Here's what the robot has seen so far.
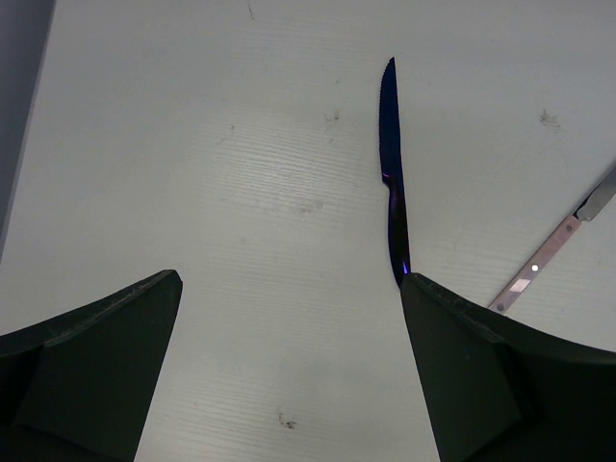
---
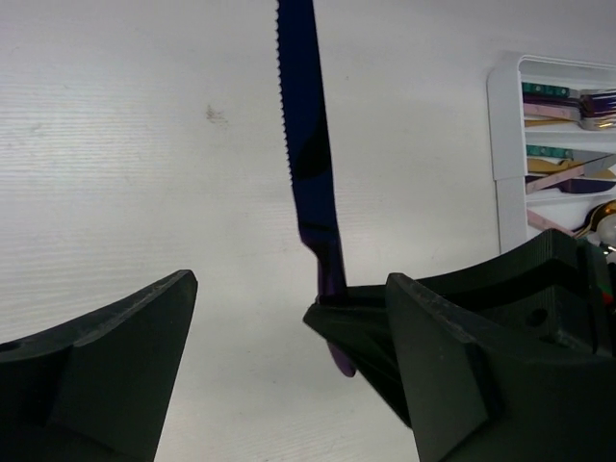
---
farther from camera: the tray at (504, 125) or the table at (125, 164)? The tray
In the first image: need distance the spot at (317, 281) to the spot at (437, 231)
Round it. Approx. 11 centimetres
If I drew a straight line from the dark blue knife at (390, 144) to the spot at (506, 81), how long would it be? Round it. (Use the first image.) Approx. 12 centimetres
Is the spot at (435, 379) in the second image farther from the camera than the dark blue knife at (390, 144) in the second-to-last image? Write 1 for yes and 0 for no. 0
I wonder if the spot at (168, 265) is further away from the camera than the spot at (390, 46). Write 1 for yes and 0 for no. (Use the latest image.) 0
